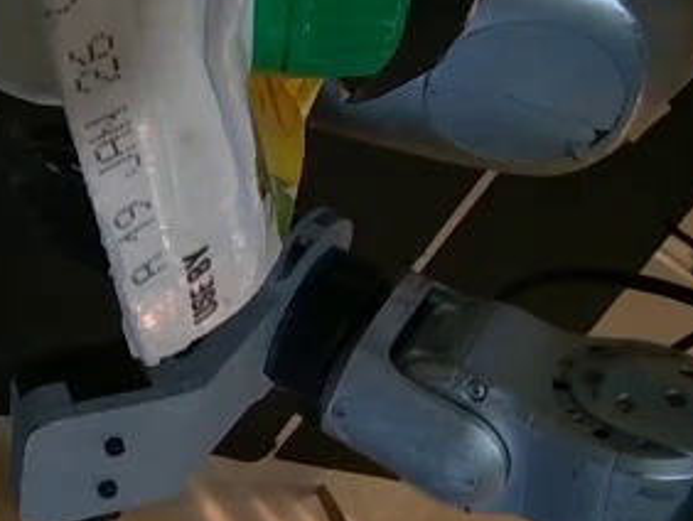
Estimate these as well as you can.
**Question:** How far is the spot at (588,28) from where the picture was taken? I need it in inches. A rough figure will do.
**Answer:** about 13 in

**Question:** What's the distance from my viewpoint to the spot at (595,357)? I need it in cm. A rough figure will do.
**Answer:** about 30 cm

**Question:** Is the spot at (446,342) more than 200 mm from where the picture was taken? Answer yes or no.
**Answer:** yes

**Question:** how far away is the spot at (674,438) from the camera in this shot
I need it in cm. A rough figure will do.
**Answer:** about 28 cm

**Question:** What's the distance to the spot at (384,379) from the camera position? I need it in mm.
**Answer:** about 302 mm

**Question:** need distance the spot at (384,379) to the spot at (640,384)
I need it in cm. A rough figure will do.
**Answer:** about 7 cm

